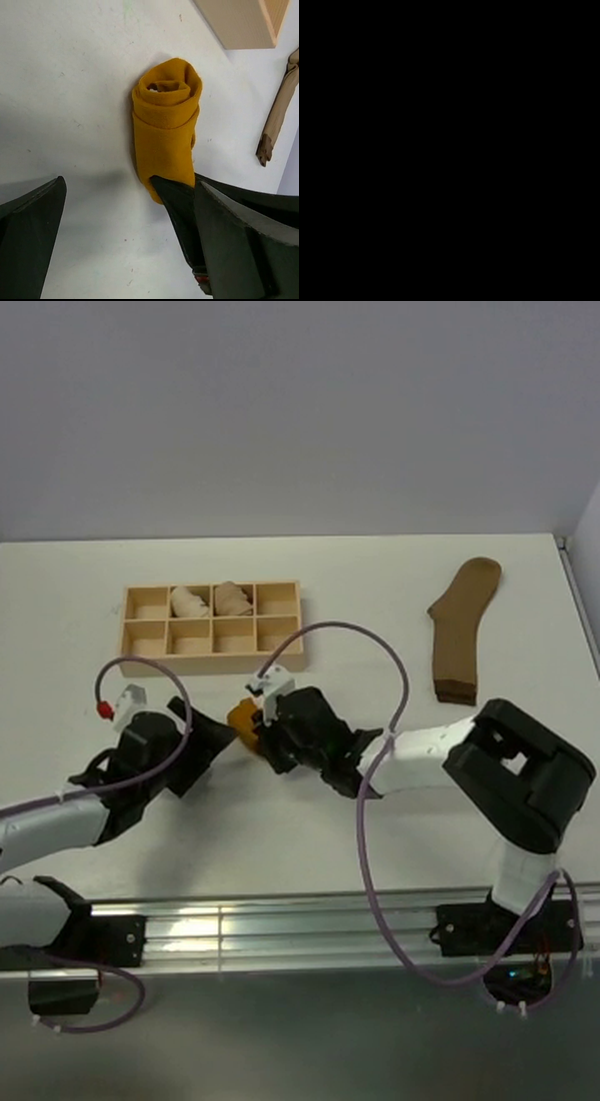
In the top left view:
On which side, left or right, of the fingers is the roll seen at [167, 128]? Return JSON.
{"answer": "right"}
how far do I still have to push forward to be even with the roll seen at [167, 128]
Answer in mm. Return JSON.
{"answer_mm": 44}
